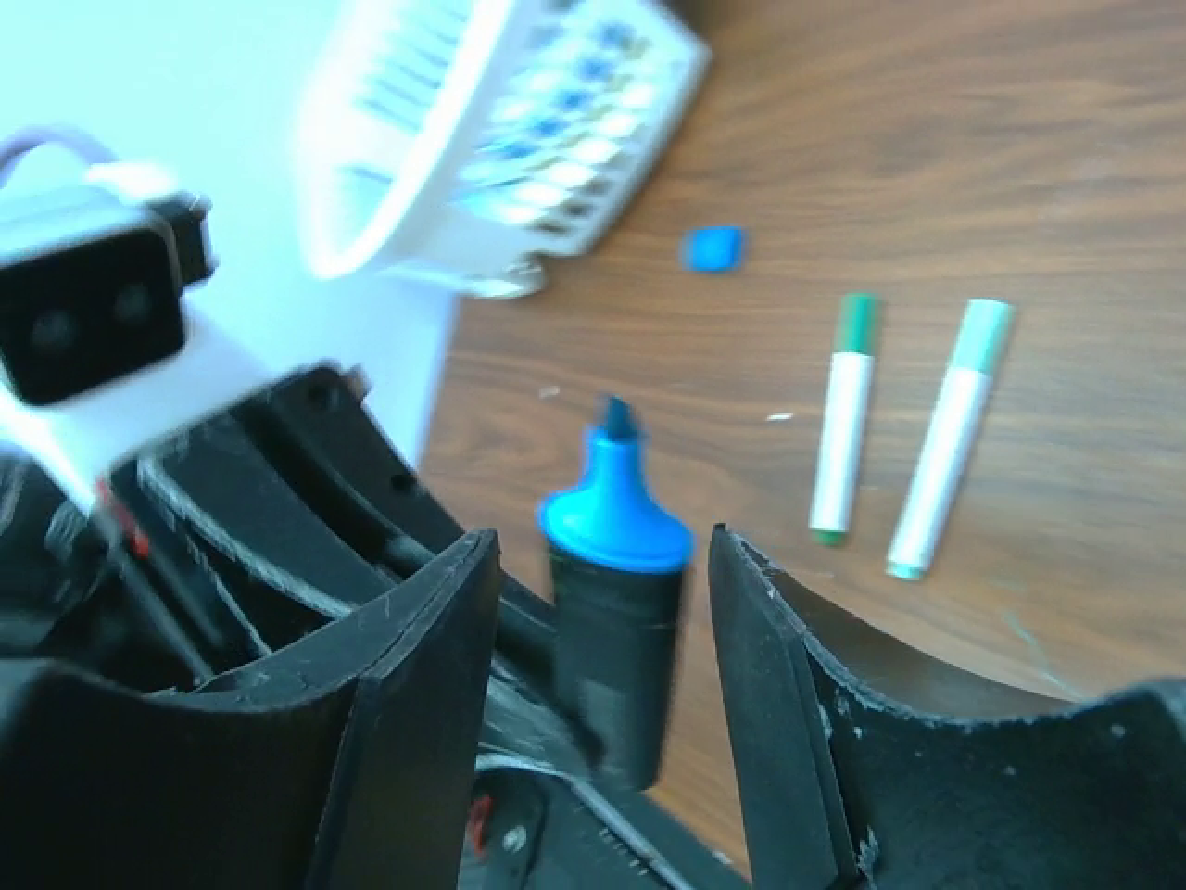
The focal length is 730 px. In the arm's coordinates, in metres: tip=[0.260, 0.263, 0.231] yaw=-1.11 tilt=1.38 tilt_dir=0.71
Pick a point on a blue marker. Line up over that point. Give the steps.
Blue marker: at (619, 551)
Spot straight below the gripper: (1054, 634)
Offset right in the picture ≈ 0.024 m (as if seen from straight overhead; perspective puts the point's pixel left of the landing spot)
Offset up in the picture ≈ -0.008 m (as if seen from straight overhead; perspective puts the point's pixel above the landing spot)
Picture right, in the arm's axes = (cos(yaw), sin(yaw)) = (cos(-1.11), sin(-1.11)) = (0.445, -0.896)
Picture up, in the arm's axes = (-sin(yaw), cos(yaw)) = (0.896, 0.445)
Move = offset right × picture right + offset up × picture up = 0.024 × (0.445, -0.896) + (-0.008) × (0.896, 0.445) = (0.004, -0.025) m
New position = tip + move = (0.260, 0.263) + (0.004, -0.025) = (0.264, 0.238) m
Length of the move = √(0.004² + (-0.025)²) = 0.025 m
Lined up to begin with (within 0.02 m)? 0.025 ≥ 0.02, so no
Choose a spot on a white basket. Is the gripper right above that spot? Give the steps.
White basket: at (479, 138)
Spot straight below the gripper: (1054, 634)
Offset right in the picture ≈ -0.195 m
Offset up in the picture ≈ 0.301 m
Picture right, in the arm's axes = (cos(yaw), sin(yaw)) = (cos(-1.11), sin(-1.11)) = (0.445, -0.896)
Picture up, in the arm's axes = (-sin(yaw), cos(yaw)) = (0.896, 0.445)
Move = offset right × picture right + offset up × picture up = -0.195 × (0.445, -0.896) + 0.301 × (0.896, 0.445) = (0.183, 0.309) m
New position = tip + move = (0.260, 0.263) + (0.183, 0.309) = (0.443, 0.572) m
Length of the move = √(0.183² + 0.309²) = 0.359 m
Lined up (within 0.02 m)? 0.359 ≥ 0.02, so no
